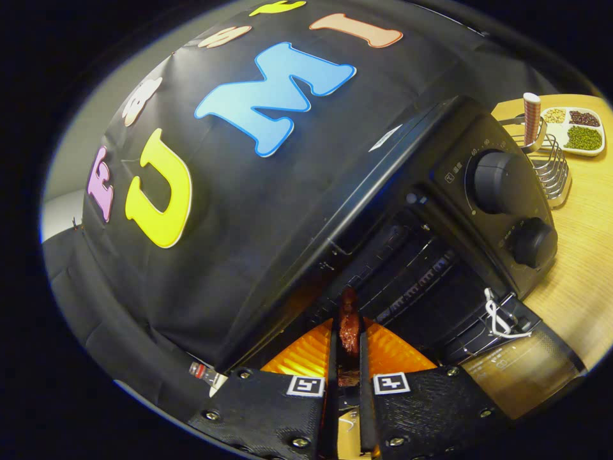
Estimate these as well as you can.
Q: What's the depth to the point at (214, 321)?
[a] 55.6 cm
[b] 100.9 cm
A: a
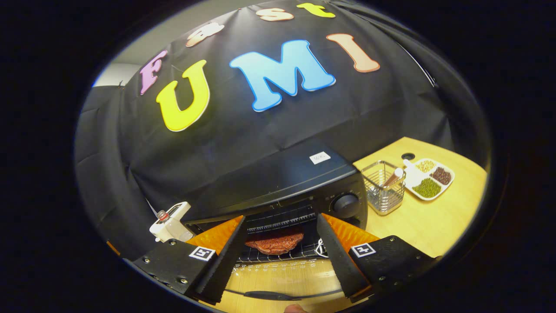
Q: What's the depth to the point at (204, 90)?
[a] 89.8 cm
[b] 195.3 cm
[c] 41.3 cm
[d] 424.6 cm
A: c
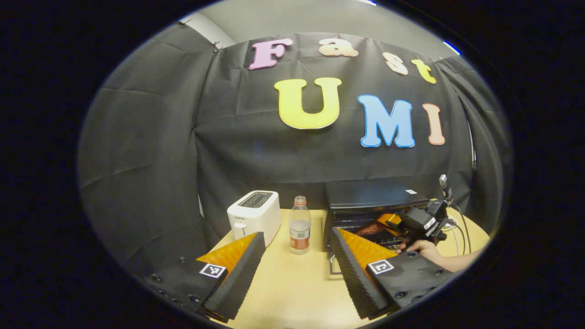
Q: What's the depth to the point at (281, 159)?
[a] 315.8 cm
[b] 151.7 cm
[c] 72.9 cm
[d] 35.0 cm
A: c
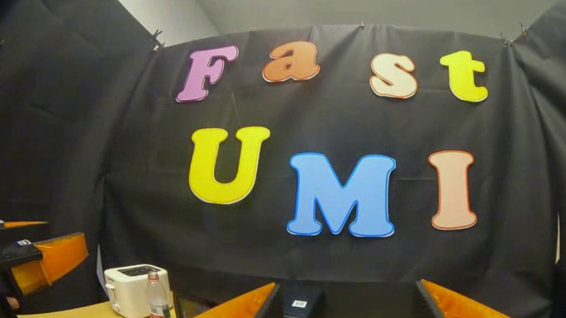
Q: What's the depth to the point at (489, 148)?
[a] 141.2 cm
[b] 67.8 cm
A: b
